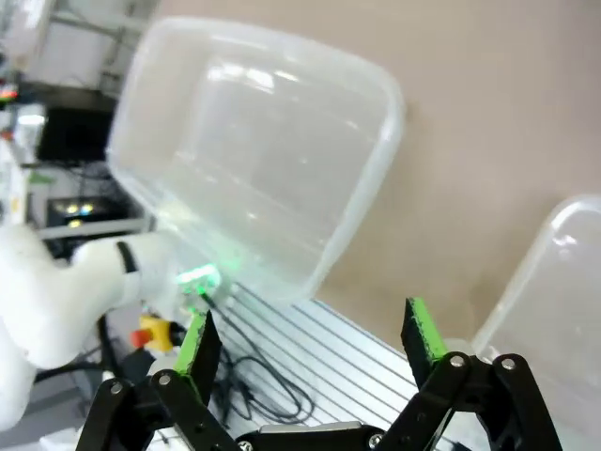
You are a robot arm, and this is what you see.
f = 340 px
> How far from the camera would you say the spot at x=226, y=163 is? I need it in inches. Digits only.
16.5
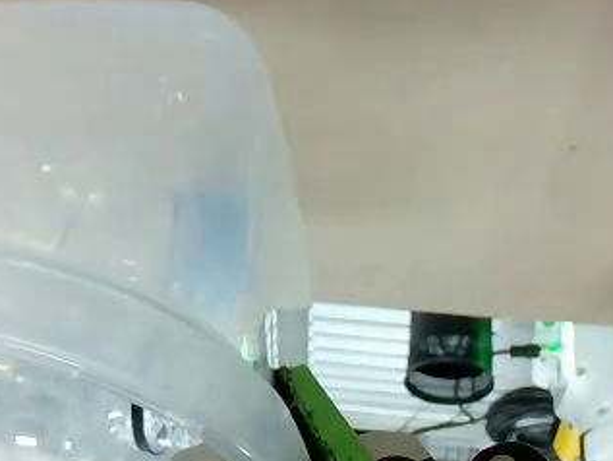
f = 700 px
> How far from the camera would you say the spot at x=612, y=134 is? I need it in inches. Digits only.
12.3
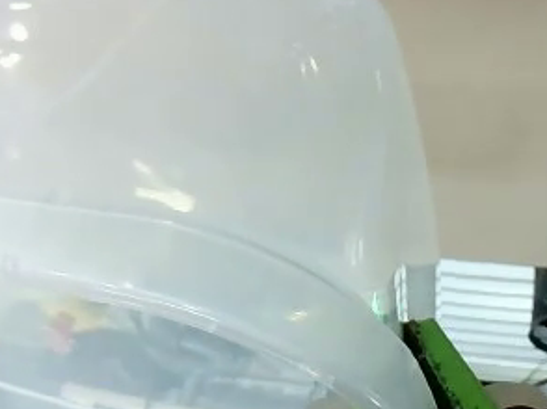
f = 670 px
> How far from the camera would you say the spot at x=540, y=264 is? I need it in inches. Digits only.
16.3
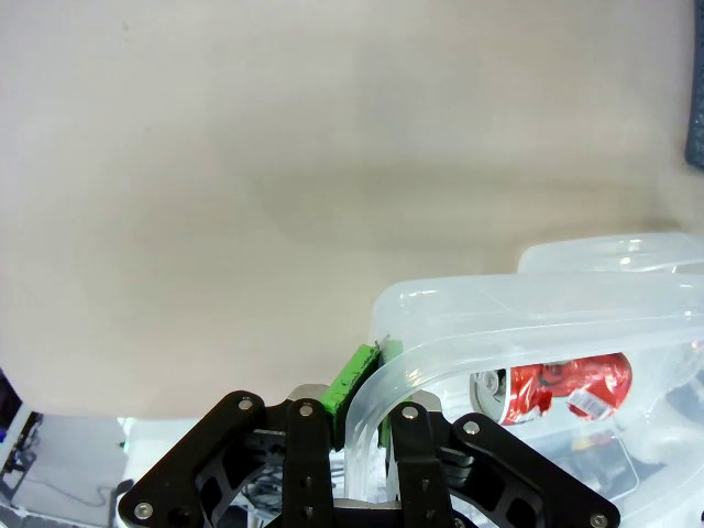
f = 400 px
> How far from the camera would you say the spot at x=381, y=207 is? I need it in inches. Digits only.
13.5
